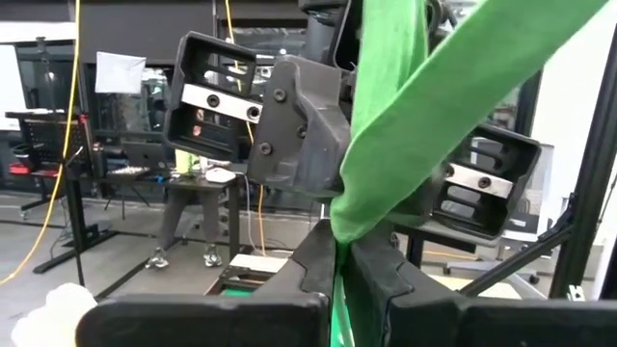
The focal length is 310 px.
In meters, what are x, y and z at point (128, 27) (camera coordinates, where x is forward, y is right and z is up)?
(3.127, -1.850, 1.510)

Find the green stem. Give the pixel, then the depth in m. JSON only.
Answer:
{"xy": [361, 204], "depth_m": 0.084}

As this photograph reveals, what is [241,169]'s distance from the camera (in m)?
2.344

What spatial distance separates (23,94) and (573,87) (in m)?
5.230

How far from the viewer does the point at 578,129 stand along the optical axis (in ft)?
8.417

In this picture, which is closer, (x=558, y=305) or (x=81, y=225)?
(x=558, y=305)

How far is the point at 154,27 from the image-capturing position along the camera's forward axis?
10.232 feet

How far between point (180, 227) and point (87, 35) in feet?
7.245

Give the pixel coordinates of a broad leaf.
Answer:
(424, 116)

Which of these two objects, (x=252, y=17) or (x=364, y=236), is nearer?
(x=364, y=236)

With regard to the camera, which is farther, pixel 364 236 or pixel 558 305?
pixel 364 236

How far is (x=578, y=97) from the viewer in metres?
2.574

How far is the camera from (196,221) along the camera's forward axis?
3128 millimetres

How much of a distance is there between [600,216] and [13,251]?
3700 mm

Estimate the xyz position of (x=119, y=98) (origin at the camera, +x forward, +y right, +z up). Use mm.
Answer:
(3298, -2050, 829)

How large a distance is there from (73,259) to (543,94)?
438.8 centimetres

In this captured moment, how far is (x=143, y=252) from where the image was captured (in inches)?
107.19

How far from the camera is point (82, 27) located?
10.337 ft

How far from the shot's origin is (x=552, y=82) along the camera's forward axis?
9.215 feet
